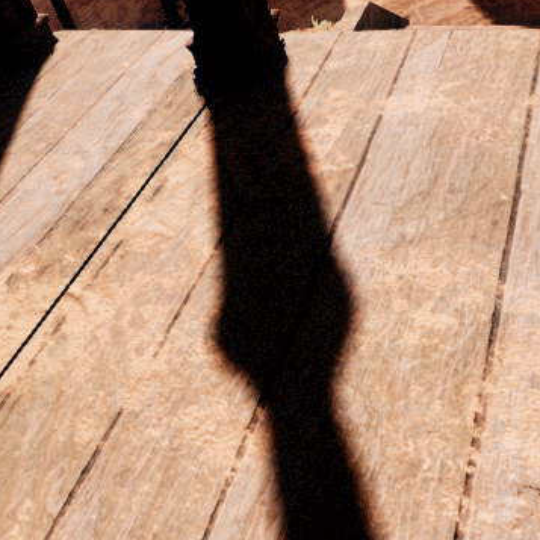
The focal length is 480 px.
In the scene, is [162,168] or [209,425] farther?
[162,168]

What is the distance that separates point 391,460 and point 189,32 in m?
2.54

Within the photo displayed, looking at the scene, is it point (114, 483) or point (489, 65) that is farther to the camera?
point (489, 65)

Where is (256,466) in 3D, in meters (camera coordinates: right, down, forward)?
(-0.04, 0.47, 1.25)

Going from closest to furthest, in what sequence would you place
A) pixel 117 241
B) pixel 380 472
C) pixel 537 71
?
pixel 380 472
pixel 117 241
pixel 537 71

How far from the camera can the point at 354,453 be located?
1245mm

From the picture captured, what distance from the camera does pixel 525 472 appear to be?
1.18 m

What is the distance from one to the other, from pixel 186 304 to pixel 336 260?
50 centimetres

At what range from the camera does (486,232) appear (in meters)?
1.57

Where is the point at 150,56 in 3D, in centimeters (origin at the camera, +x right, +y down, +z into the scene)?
(-70, -126, 265)

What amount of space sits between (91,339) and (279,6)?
456cm

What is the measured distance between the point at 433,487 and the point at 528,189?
99cm

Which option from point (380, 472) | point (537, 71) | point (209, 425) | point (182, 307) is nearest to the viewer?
point (380, 472)

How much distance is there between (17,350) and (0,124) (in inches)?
60.9

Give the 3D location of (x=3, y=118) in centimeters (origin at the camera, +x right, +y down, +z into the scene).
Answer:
(-150, -85, 250)

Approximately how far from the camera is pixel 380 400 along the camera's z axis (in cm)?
131

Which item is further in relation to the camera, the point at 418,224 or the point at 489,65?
the point at 489,65

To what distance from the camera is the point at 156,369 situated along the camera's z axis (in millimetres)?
1451

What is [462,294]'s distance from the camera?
1.46 meters

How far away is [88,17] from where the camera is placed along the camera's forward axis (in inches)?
223

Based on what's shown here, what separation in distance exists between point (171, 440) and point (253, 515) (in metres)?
0.28

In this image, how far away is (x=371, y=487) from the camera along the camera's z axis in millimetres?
1198

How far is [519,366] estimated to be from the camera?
1.32 m
